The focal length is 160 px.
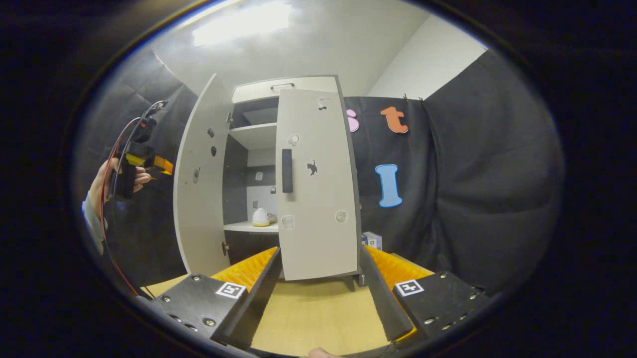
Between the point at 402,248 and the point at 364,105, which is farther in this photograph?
the point at 364,105

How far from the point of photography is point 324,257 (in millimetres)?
436

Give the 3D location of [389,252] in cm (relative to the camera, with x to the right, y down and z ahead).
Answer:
(48.4, 54.2, 91.8)

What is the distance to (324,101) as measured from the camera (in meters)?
0.556

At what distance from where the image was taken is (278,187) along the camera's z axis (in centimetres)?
43.0

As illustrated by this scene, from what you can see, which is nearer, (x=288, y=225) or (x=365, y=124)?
(x=288, y=225)

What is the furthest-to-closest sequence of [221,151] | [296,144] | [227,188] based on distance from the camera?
[227,188] > [221,151] > [296,144]

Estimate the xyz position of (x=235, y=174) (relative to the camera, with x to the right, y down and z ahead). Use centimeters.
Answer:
(-40.6, -4.8, 69.6)

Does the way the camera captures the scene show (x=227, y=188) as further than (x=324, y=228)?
Yes

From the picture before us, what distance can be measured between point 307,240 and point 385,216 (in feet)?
2.272

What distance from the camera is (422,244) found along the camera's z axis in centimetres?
91.5

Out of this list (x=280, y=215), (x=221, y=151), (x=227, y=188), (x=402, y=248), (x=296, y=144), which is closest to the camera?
(x=280, y=215)

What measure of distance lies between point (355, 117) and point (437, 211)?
0.999 metres

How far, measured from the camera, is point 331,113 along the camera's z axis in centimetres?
55.5

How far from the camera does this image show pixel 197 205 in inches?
14.57

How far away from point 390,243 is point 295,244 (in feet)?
2.593

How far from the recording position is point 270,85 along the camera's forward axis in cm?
62.5

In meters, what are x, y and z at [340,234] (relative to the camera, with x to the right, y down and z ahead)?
(0.065, 0.183, 0.469)

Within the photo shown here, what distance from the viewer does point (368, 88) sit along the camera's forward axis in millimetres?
2126

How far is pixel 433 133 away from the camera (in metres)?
0.981

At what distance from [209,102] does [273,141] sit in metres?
0.428

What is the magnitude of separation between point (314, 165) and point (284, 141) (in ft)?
0.406

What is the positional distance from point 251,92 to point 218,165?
44.2 centimetres
